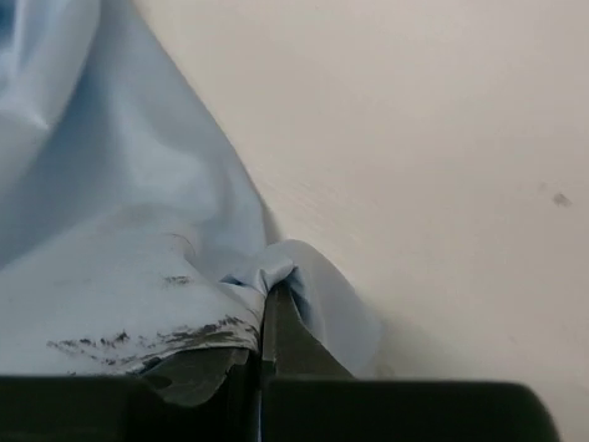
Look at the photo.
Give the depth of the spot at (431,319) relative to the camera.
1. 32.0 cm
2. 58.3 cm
1

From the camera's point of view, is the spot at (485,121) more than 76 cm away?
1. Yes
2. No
2

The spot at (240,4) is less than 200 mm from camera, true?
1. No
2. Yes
1

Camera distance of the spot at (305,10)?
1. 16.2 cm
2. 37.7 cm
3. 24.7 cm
2

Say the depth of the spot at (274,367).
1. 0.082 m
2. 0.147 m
1

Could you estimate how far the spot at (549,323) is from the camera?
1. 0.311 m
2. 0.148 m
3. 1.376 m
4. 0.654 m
1

